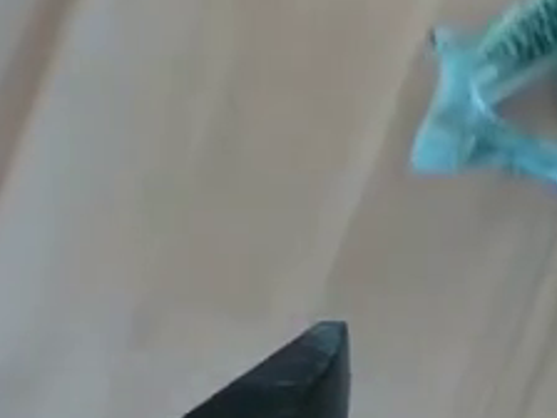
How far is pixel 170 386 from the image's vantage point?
0.229 metres

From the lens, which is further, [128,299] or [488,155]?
[128,299]

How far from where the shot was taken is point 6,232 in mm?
229

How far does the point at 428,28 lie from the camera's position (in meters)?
0.220

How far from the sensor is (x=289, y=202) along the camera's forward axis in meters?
0.225

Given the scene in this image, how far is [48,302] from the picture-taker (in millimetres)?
230

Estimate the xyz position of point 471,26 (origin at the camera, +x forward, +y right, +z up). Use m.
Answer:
(0.220, 0.054, 0.051)

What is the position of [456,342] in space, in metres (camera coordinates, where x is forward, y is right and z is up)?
(0.225, 0.051, -0.038)

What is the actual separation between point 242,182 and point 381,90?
0.046 meters

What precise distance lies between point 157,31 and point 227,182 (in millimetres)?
44

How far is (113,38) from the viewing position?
0.225 meters

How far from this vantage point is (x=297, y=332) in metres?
0.227

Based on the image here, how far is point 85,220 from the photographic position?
228 mm

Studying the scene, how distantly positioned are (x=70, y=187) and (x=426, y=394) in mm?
112

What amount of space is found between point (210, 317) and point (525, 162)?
3.78 inches

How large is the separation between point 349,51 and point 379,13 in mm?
13

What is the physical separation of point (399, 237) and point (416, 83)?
43 millimetres

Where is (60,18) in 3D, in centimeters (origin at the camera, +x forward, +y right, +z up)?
(22.5, -5.5, 4.9)

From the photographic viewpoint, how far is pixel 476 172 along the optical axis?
22.2 cm
